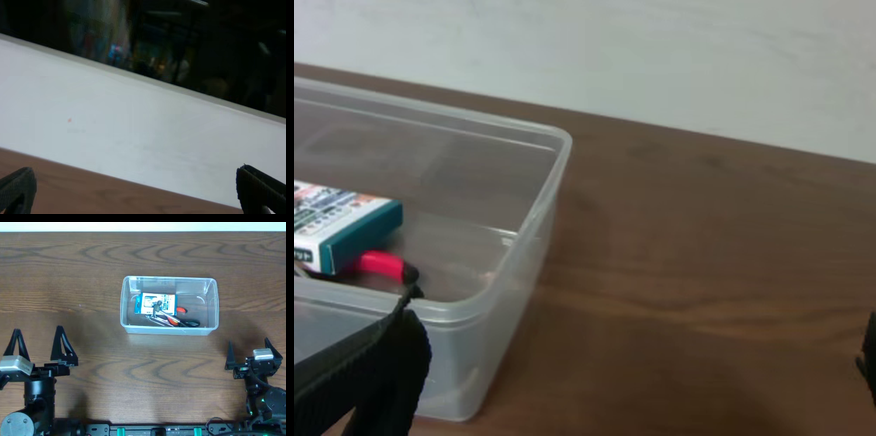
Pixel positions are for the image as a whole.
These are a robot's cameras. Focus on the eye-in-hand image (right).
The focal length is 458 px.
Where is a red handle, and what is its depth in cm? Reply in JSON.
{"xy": [380, 265], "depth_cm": 30.8}
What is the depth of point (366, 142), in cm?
35.5
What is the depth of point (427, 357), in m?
0.096
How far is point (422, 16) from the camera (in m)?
0.565
